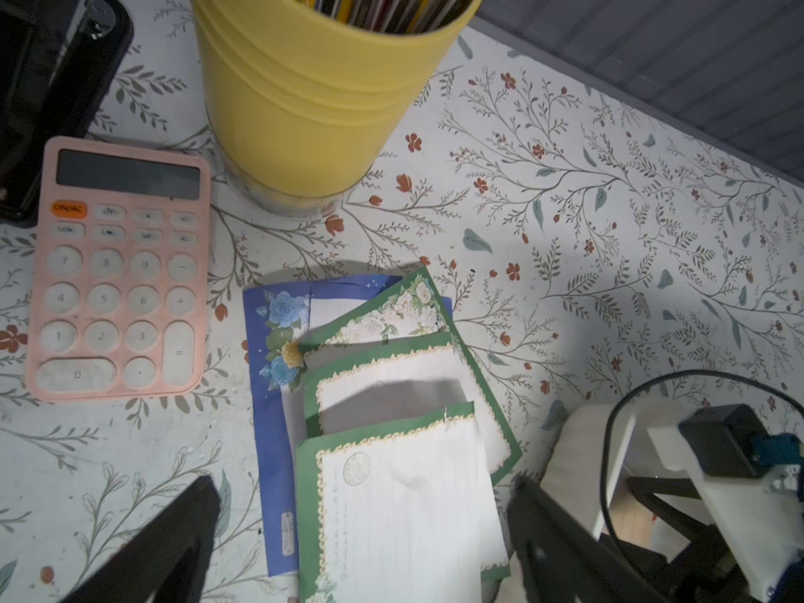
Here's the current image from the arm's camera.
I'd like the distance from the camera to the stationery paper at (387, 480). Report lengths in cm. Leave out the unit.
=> 21
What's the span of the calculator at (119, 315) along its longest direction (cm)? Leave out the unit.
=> 14
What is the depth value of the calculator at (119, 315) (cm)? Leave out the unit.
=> 19
